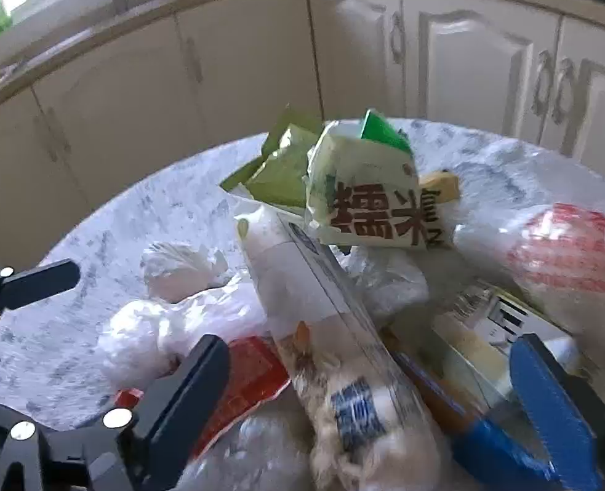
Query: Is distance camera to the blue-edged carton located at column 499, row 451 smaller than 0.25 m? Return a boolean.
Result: True
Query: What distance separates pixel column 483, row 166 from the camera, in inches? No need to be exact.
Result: 10 in.
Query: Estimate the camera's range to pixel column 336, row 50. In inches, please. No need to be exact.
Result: 41 in.
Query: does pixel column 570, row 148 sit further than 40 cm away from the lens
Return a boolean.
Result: True
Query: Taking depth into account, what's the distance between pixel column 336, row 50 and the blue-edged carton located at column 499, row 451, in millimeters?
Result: 1156 mm.
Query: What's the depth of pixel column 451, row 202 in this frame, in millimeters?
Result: 202 mm.
